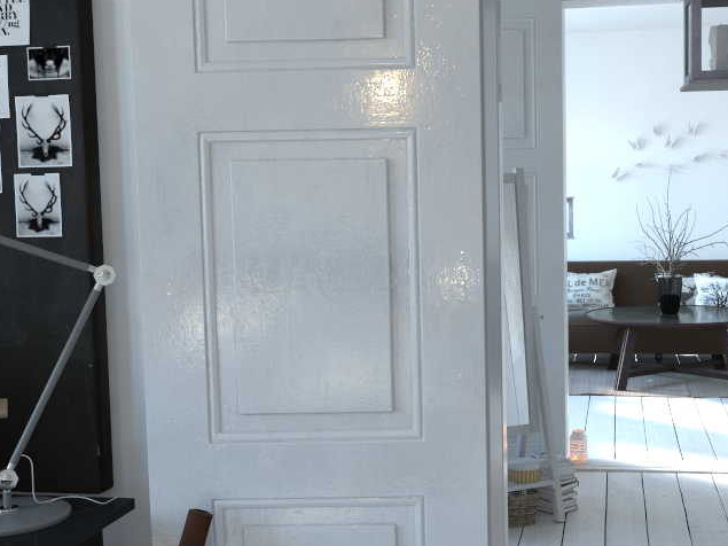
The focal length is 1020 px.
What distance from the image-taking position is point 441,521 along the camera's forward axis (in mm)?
1990

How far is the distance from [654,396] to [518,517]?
9.79 feet

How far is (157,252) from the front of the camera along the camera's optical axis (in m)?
2.00

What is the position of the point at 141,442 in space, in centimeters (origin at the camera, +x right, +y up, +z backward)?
(-48, -37, -223)

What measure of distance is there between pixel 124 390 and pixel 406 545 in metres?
0.70

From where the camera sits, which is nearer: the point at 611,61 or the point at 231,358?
the point at 231,358

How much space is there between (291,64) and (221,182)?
26cm

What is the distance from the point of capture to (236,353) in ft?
6.57

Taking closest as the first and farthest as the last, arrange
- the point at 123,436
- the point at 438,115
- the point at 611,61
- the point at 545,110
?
the point at 438,115 → the point at 123,436 → the point at 545,110 → the point at 611,61

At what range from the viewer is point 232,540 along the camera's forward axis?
2037 mm

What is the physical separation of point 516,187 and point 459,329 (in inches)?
96.9

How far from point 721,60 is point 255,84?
5.97 feet

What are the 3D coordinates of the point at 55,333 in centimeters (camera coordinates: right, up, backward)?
(-65, -13, -220)

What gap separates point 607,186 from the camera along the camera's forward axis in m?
8.75

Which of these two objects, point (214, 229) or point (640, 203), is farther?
point (640, 203)

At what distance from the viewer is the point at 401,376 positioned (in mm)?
1985

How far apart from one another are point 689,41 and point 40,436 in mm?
2315

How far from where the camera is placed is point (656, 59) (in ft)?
28.1

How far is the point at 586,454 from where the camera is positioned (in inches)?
201

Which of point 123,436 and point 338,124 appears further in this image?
point 123,436

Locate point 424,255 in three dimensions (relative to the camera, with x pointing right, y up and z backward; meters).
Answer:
(0.12, 0.03, -1.96)

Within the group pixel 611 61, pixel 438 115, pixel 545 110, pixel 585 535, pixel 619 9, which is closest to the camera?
pixel 438 115

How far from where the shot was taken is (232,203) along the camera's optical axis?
6.51 ft
